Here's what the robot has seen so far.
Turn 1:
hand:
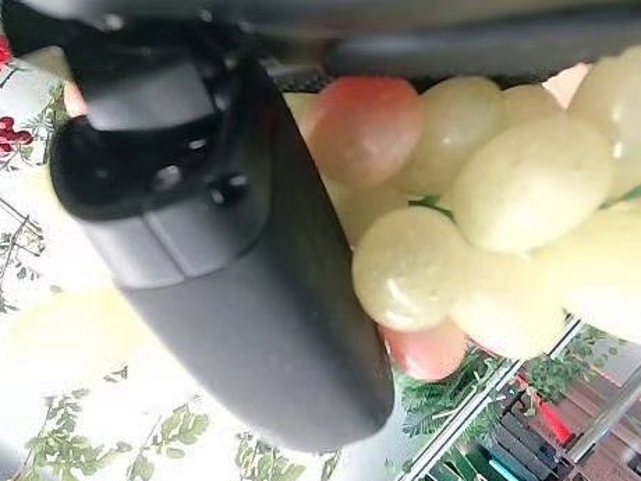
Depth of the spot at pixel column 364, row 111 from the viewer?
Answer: 8.4 cm
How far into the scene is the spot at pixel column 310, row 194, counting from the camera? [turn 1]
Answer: 7.2 cm
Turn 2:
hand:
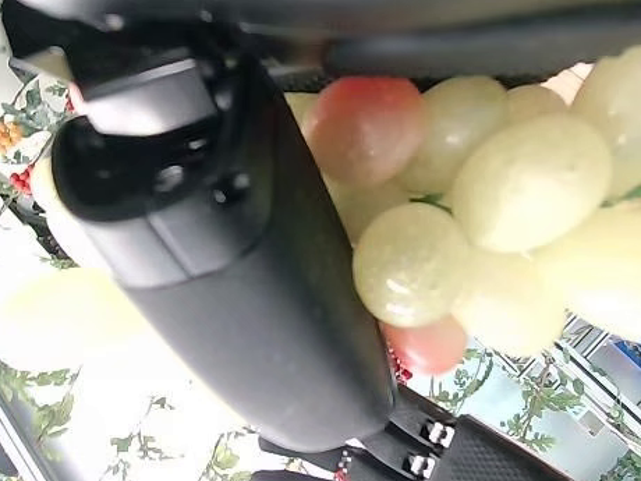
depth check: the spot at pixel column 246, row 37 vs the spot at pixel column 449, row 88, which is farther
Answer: The spot at pixel column 449, row 88
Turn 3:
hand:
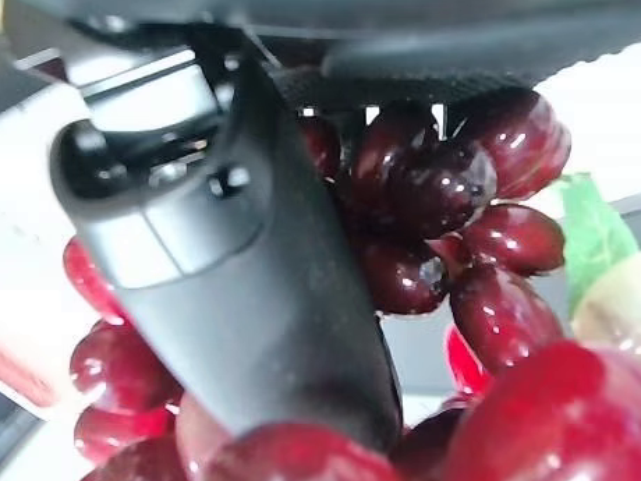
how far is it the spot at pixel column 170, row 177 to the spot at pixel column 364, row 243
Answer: 5.1 cm
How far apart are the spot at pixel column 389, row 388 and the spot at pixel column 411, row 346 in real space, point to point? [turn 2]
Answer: 1.2 cm
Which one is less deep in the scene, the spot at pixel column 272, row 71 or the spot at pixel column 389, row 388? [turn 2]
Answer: The spot at pixel column 272, row 71
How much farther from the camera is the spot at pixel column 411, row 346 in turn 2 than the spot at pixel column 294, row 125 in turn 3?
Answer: 2.4 cm
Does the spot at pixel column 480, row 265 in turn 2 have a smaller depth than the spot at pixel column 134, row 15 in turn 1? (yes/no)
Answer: No
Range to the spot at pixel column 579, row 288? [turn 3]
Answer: 10.9 cm
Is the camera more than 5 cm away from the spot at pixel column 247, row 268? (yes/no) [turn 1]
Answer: Yes
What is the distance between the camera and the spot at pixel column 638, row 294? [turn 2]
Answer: 7.1 cm
